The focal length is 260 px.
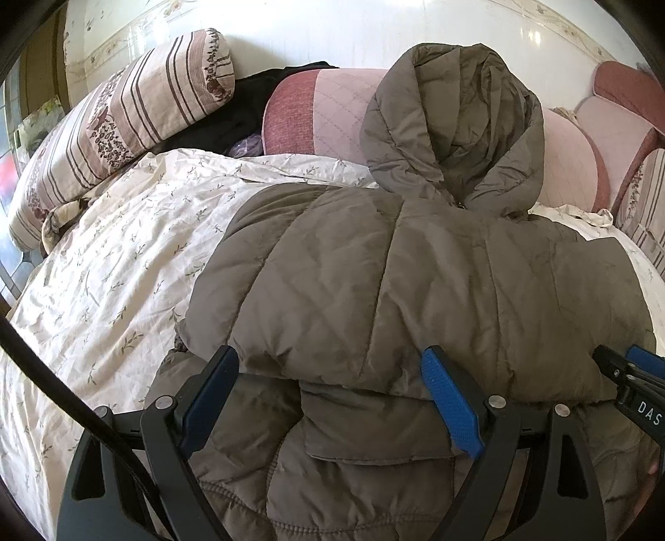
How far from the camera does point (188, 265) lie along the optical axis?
255 millimetres

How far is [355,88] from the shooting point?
1.099 ft

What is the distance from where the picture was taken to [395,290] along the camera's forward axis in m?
0.13

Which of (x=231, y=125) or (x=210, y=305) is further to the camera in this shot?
(x=231, y=125)

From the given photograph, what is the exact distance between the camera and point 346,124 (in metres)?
0.34

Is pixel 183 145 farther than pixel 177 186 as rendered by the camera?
Yes

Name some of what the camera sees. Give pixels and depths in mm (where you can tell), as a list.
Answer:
- pillow (125, 121)
- headboard cushion (328, 112): 344 mm
- bed sheet (125, 258): 260 mm
- hooded jacket (416, 283): 129 mm

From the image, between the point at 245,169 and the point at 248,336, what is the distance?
33.2cm

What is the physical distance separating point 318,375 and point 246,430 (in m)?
0.05

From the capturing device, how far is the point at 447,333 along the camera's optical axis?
11.0 centimetres

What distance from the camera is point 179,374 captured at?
0.440 feet

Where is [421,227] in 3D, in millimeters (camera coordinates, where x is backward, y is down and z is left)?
(-167, -35, -62)

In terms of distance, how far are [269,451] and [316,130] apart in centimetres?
40.9

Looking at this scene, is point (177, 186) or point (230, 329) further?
point (177, 186)

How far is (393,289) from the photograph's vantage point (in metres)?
0.13

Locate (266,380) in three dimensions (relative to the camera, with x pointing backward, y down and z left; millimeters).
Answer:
(-133, 57, 36)

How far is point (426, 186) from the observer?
0.27 metres

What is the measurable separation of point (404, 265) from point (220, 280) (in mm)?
112
